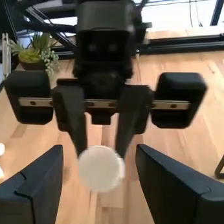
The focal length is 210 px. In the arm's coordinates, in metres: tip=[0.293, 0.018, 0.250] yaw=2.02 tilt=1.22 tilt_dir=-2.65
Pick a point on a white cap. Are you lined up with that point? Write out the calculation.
White cap: at (100, 168)
Spot straight below the gripper: (105, 172)
Gap right in the picture: about -0.003 m
Gap up in the picture: about 0.003 m
Picture right, in the arm's axes = (cos(yaw), sin(yaw)) = (cos(2.02), sin(2.02)) = (-0.434, 0.901)
Picture up, in the arm's axes = (-sin(yaw), cos(yaw)) = (-0.901, -0.434)
Move = gap right * picture right + gap up * picture up = -0.003 * (-0.434, 0.901) + 0.003 * (-0.901, -0.434) = (-0.001, -0.004) m
Goal = tip + move = (0.293, 0.018) + (-0.001, -0.004) = (0.292, 0.014) m
Length of the move = sqrt((-0.001)^2 + (-0.004)^2) = 0.004 m
Lined up (within 0.02 m)? 0.004 < 0.02, so yes
